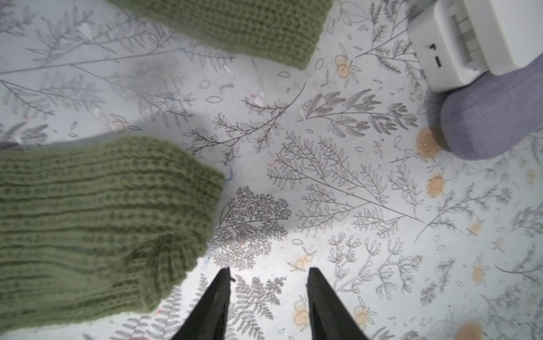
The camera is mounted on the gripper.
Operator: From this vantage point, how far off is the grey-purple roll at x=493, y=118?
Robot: approx. 14.6 cm
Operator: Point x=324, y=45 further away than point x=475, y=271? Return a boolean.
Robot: false
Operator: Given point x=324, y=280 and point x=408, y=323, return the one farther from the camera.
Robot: point x=408, y=323
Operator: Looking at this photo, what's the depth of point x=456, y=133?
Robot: approx. 15.7 cm
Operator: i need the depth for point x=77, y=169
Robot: approx. 11.1 cm
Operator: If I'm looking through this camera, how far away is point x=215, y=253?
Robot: approx. 14.2 cm
